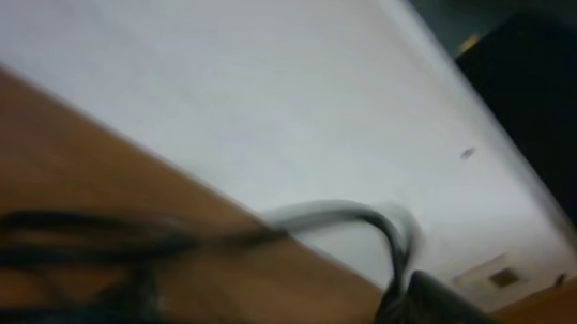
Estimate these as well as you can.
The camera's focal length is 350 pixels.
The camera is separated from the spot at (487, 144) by 21.9 inches.
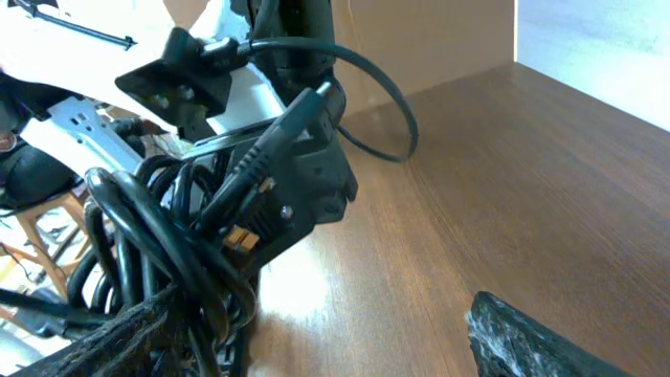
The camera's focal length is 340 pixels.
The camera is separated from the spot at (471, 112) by 31.7 inches.
